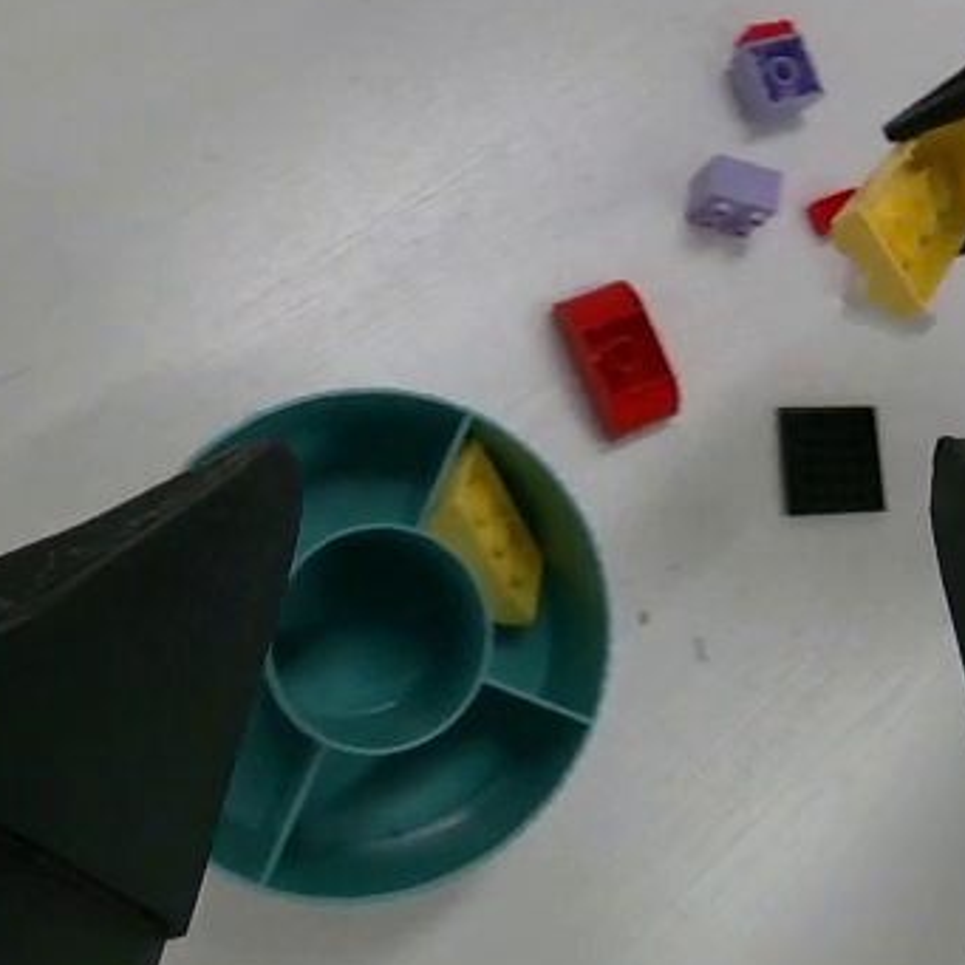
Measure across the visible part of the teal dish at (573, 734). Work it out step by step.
Physical size ≈ 14.7 cm
Edge pixels: (391, 391), (420, 886)
Apparent size = √((420 - 391)² + (886 - 391)²) = 496 px
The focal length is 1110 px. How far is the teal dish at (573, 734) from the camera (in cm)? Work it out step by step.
Depth = focal length · physical size / apparent size = 1110 · 14.7 / 496 = 32.9 cm
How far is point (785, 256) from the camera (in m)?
0.508
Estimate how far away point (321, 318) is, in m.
0.434
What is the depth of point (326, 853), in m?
0.346
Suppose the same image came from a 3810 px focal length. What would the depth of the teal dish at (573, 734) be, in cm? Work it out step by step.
Depth = focal length · physical size / apparent size = 3810 · 14.7 / 496 = 112.9 cm
